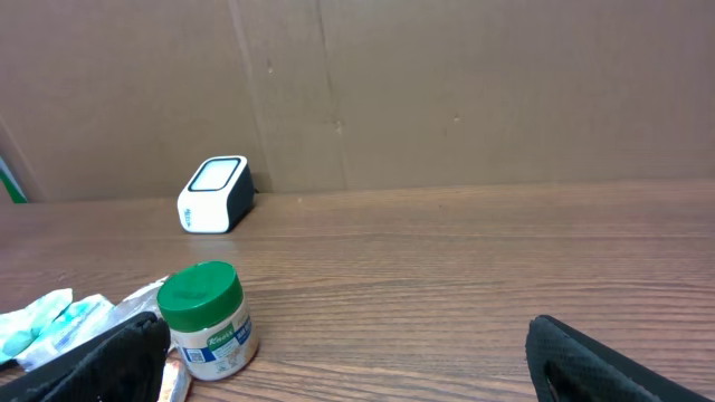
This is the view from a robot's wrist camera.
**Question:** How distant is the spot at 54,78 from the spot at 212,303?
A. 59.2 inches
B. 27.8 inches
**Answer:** B.

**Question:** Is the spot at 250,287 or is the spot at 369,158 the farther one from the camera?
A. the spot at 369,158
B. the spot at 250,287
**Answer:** A.

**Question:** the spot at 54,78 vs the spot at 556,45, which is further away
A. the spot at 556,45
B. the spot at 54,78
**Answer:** B.

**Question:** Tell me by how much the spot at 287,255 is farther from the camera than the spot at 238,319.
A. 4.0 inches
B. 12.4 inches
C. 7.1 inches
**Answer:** C.

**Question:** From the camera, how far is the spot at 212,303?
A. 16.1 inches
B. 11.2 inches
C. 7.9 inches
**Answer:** B.

